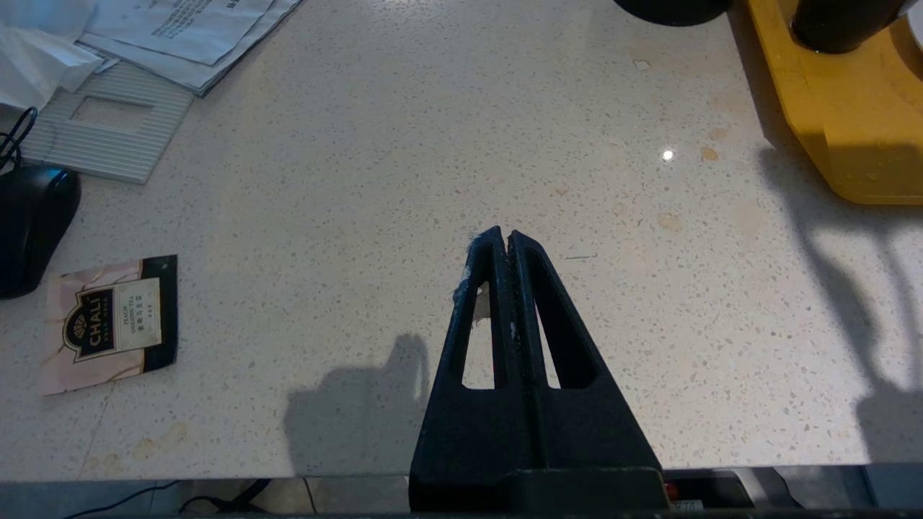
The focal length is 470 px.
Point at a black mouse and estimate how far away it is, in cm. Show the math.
Position in the image: (40, 188)
Edge pixels: (40, 166), (40, 281)
Apparent size = 281 - 166 = 115 px
Actual size ≈ 9.7 cm
Depth = focal length × actual size / apparent size = 470 × 9.7 / 115 = 39.6 cm
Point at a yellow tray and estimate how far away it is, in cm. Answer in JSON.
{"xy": [851, 94], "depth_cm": 41.9}
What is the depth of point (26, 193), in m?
0.366
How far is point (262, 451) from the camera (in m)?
0.309
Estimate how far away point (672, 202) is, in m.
0.376
